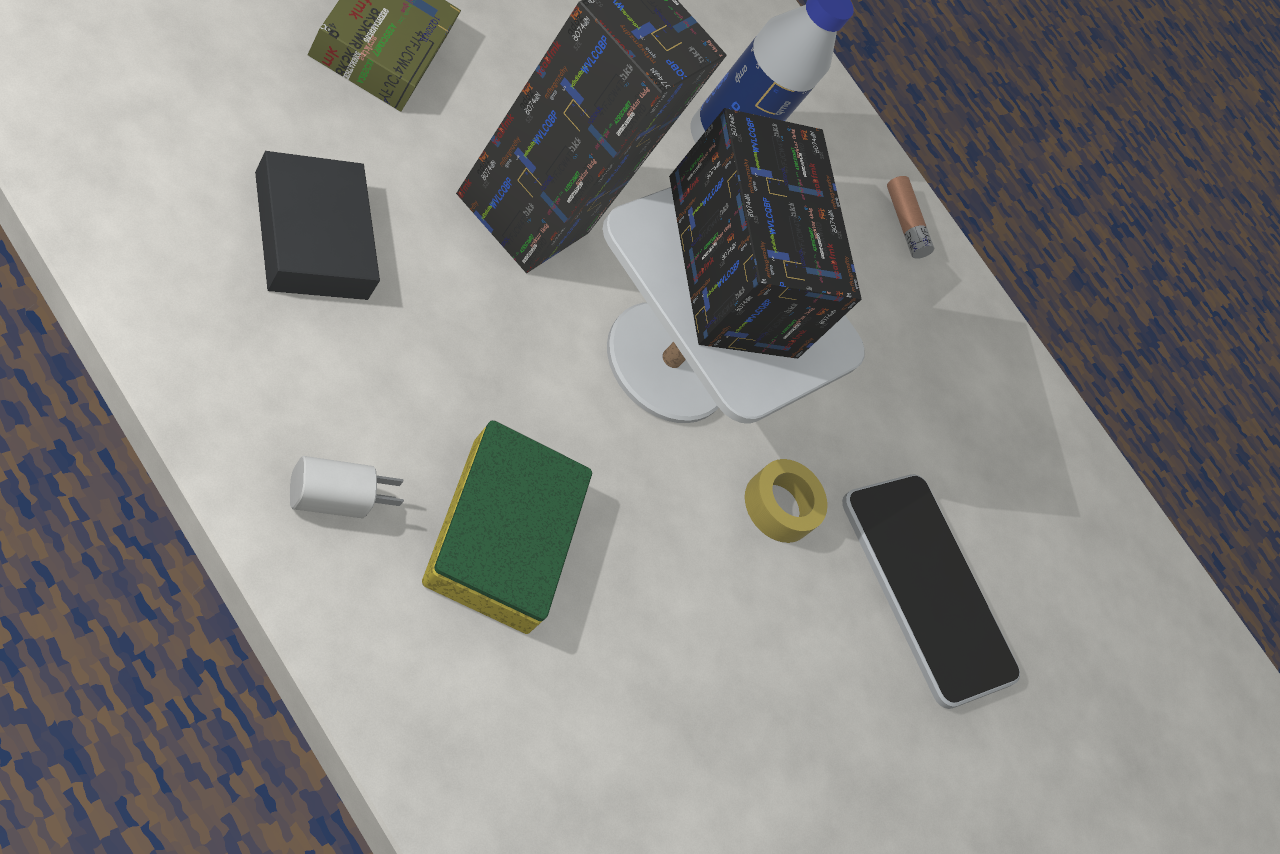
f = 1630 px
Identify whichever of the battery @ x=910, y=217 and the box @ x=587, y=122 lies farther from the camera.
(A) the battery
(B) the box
A
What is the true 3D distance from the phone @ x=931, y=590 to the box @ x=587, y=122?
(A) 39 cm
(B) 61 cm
A
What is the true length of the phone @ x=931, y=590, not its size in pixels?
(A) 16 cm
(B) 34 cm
A
